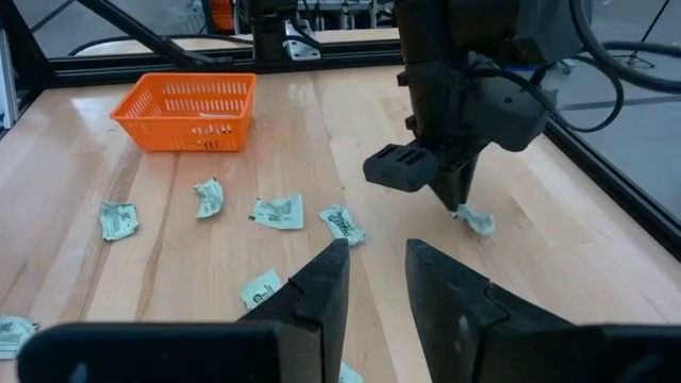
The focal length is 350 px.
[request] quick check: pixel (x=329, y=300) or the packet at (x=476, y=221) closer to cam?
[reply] I'd say pixel (x=329, y=300).
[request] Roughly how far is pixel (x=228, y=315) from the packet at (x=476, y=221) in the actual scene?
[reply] I'd say 9.9 inches.
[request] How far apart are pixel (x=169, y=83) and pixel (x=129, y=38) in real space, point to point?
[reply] They're about 11.7 inches apart.
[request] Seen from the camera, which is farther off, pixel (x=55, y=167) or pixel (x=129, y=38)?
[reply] Farther: pixel (x=129, y=38)
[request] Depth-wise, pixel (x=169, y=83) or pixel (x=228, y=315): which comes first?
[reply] Pixel (x=228, y=315) is the nearer one.
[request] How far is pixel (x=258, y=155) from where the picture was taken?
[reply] Approximately 16.9 inches.
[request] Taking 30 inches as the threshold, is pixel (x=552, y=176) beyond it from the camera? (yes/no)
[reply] No.
